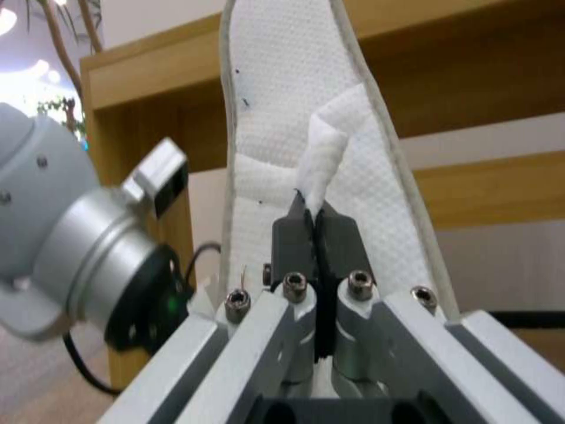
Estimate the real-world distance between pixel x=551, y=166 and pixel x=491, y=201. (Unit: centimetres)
9.8 cm
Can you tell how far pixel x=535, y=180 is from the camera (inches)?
19.5 in
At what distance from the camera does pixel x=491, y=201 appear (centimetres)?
51.5 cm
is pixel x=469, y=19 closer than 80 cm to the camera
Yes
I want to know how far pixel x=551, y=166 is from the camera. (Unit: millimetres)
487 mm
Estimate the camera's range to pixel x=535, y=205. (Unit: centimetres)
49.7 cm
